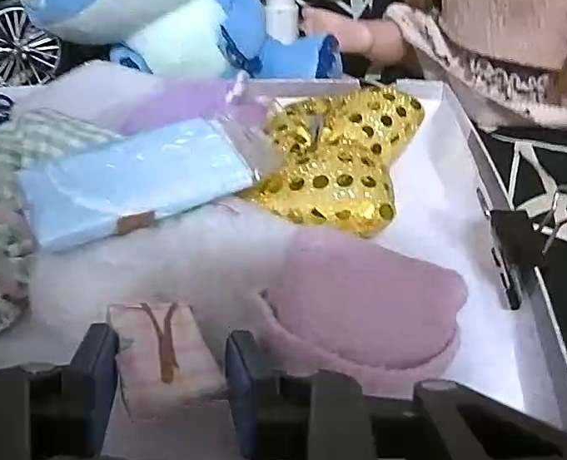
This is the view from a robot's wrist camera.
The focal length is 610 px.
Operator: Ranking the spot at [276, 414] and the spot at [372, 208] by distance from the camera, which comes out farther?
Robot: the spot at [372, 208]
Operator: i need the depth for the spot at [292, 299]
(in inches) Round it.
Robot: about 7 inches
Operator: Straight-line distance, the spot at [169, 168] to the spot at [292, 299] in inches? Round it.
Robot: about 3 inches
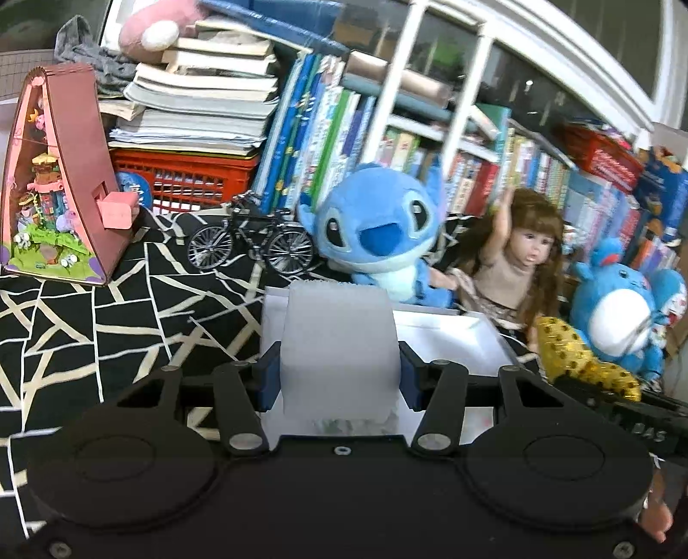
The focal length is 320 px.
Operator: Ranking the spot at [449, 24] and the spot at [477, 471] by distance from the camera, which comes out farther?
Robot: the spot at [449, 24]
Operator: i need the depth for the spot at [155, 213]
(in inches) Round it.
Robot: about 15 inches
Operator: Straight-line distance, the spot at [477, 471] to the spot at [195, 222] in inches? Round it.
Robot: about 16 inches
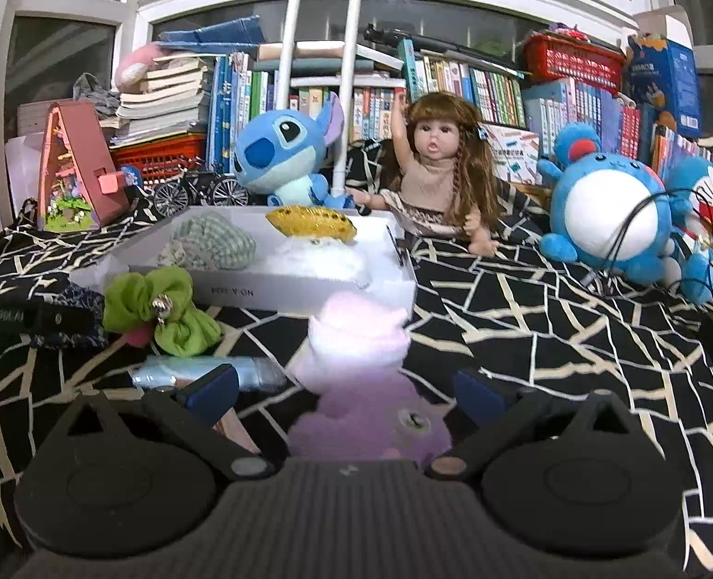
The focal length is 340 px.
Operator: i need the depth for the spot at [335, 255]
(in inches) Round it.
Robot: about 11 inches
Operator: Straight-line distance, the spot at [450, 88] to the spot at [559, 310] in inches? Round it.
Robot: about 18 inches
